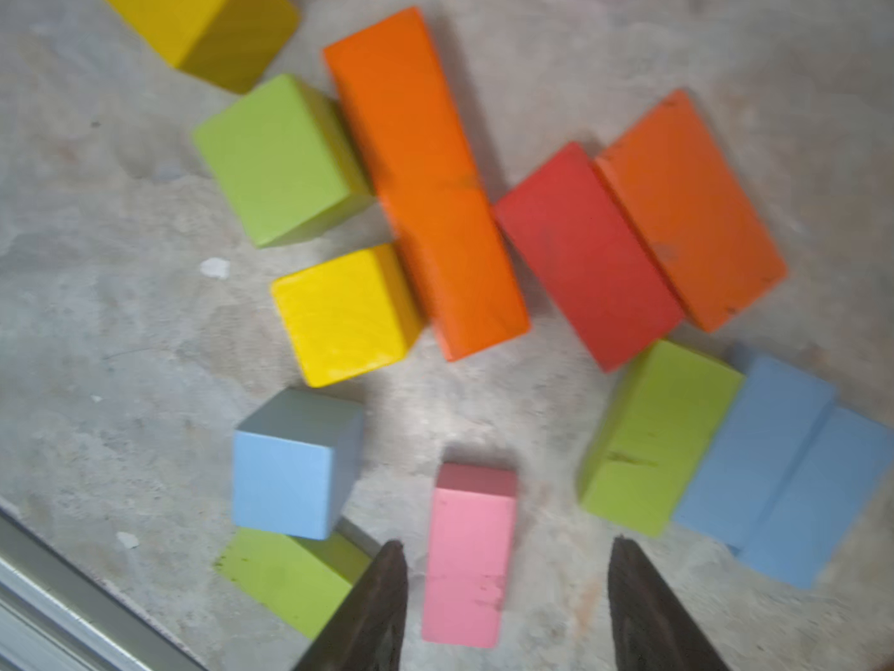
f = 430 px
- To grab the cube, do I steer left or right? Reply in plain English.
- The side of the gripper that the cube is on is the left.
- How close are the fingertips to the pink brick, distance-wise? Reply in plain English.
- The gap between the jaw tips and the pink brick is about 0.063 m.
